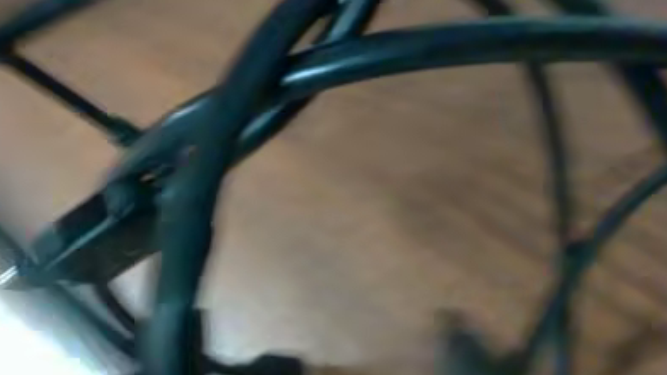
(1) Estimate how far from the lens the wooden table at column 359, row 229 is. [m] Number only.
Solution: 0.229
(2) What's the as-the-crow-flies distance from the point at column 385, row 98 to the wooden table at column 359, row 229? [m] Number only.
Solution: 0.065
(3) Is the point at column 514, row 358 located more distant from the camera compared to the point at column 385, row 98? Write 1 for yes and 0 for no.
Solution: 0
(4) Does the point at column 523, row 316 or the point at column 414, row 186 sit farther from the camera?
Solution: point at column 414, row 186
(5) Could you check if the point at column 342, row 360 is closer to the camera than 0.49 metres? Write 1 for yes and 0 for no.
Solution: 1
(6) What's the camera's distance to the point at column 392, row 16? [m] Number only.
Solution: 0.278
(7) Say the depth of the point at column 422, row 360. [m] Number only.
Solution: 0.193
